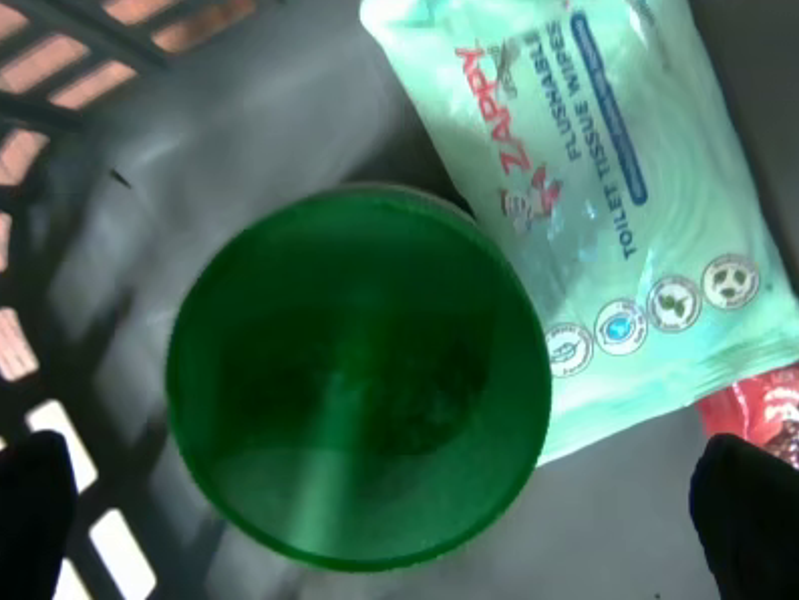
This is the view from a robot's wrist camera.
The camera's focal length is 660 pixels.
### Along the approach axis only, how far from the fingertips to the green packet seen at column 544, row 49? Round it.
9 cm more.

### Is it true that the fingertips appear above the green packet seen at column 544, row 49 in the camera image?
No.

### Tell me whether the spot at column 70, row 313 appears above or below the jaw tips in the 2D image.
In the 2D image, the spot at column 70, row 313 is above the jaw tips.

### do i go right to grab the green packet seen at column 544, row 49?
Yes

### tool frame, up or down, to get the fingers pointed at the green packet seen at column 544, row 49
Move the gripper up.

